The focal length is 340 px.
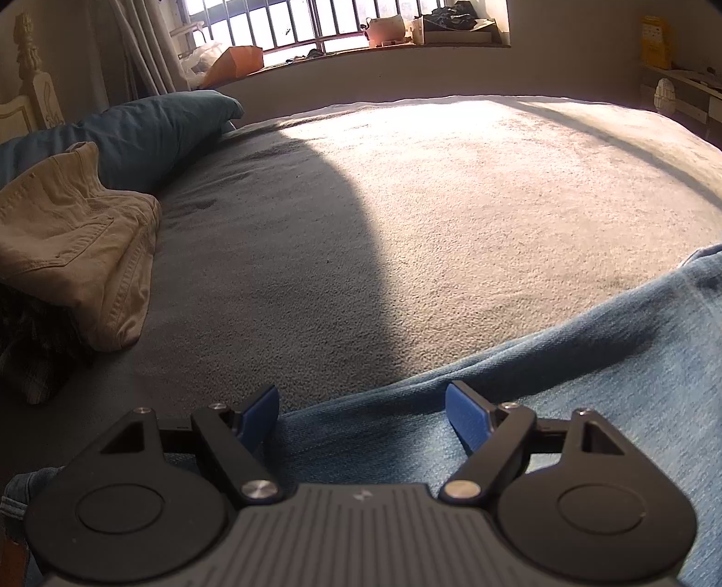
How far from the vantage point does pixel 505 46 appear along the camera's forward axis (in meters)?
1.06

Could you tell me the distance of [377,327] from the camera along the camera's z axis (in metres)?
0.19

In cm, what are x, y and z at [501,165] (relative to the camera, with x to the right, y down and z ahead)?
(15.4, -14.3, 33.9)

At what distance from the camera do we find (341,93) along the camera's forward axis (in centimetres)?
121.7

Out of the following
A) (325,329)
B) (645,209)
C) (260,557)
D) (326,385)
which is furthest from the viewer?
(645,209)

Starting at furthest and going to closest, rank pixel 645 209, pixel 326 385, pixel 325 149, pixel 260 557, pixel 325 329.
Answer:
1. pixel 325 149
2. pixel 645 209
3. pixel 325 329
4. pixel 326 385
5. pixel 260 557

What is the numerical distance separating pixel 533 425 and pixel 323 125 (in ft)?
2.06

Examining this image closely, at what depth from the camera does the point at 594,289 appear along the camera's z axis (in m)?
0.18

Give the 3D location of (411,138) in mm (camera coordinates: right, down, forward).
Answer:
(71, -218, 445)

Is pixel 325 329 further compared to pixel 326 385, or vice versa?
pixel 325 329

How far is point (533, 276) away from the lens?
0.20 m

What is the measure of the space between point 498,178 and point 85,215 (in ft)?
1.43

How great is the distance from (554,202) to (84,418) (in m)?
0.42

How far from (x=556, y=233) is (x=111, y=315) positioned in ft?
1.16

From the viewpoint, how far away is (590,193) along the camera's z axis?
0.27m

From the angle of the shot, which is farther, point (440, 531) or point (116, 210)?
point (116, 210)

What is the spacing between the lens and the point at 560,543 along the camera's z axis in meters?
0.04

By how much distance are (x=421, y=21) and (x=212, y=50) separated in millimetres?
1061

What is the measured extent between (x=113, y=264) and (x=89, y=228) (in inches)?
2.23

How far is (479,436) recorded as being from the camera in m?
0.10

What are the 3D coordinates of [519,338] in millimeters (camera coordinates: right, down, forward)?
(80, 22, 159)

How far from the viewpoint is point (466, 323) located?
183mm

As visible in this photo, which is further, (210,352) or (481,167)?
(481,167)
